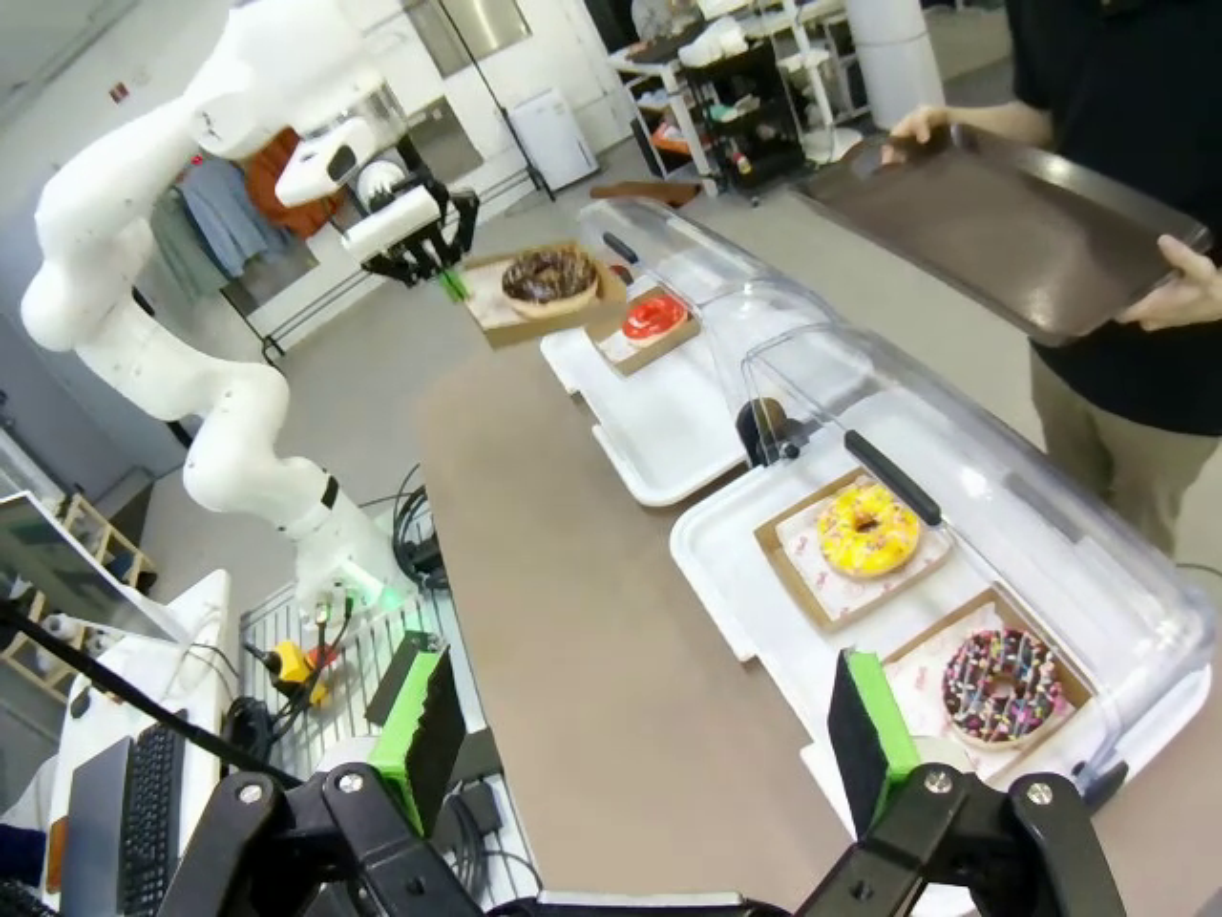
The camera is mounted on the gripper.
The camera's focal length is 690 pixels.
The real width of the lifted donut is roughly 90 millimetres.
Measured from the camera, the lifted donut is 633 millimetres away.
